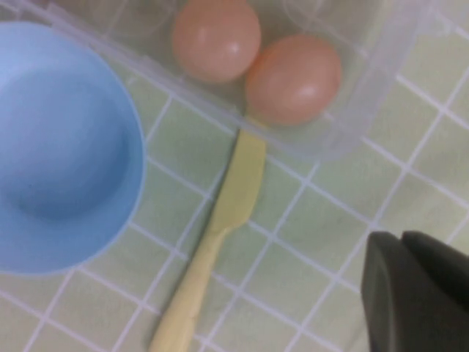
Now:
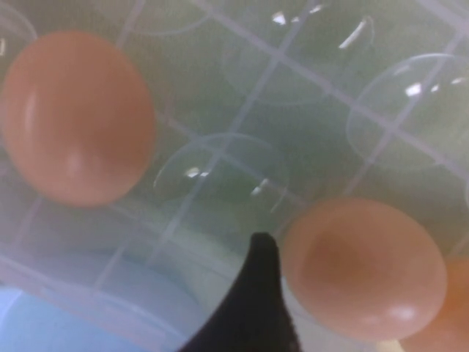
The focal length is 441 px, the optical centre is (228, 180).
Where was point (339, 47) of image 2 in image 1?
out of view
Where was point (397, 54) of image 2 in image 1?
out of view
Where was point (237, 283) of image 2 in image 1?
on the gripper
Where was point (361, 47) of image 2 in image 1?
out of view
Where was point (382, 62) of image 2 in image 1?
out of view
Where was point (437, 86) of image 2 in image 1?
out of view
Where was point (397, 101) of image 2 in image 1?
out of view
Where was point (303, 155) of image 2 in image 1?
out of view
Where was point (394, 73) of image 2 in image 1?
out of view
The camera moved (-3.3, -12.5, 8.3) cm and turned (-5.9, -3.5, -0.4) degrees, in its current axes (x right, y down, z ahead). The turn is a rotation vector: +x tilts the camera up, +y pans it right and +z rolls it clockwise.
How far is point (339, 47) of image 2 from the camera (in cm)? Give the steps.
Same point in image 1: out of view, so can't triangulate
Estimated depth ≈ 15.1 cm
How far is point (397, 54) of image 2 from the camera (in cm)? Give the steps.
Same point in image 1: out of view, so can't triangulate
Estimated depth ≈ 15.1 cm
